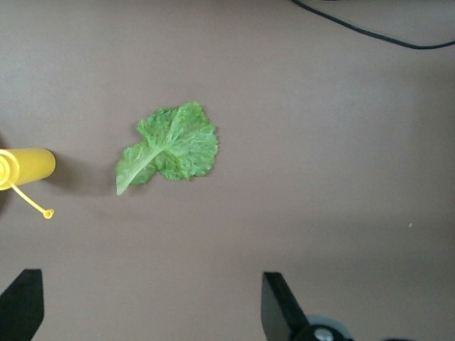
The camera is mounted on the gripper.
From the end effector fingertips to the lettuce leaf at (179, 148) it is 39.3cm.
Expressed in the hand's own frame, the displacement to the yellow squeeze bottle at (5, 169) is 18.4cm to the left, 0.2cm up and 26.1cm forward.
